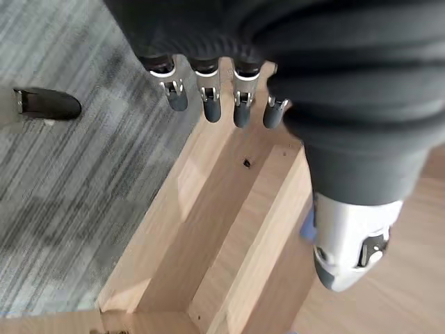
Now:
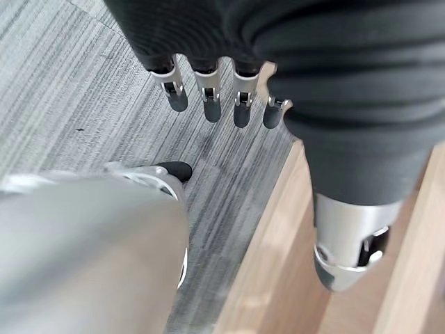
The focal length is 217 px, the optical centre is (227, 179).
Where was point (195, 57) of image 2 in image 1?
on the gripper
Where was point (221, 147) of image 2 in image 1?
[131, 78]
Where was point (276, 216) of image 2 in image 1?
[188, 164]
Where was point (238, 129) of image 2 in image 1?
hidden
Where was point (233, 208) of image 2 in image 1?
[143, 151]
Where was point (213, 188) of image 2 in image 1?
[118, 126]
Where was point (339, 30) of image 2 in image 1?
on the gripper
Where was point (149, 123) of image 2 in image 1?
[26, 25]
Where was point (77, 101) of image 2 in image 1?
out of view
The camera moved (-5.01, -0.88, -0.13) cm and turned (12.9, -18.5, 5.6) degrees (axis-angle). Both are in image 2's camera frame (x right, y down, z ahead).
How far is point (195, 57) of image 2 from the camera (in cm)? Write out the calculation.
Match in image 1: it moves with the camera, so can't triangulate
Estimated depth ≈ 8.5 cm
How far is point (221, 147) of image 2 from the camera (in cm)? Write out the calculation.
Match in image 1: (131, 78)
Lens distortion: small
Without the rotation = (131, 78) rotated by (-12.9, 18.5, -5.6) degrees = (205, 144)
Parallax in x = 205 − 221 = -16 px
Pixels from centre = 205 − 227 = -22 px
Depth = (focal length × move right − pixels from centre × move ahead) / parallax = (217 × (-5.01) − (-22) × (-0.13)) / (-16) = (-1087.17 − 2.86) / (-16) = -1090.03 / (-16) = 68.1 cm
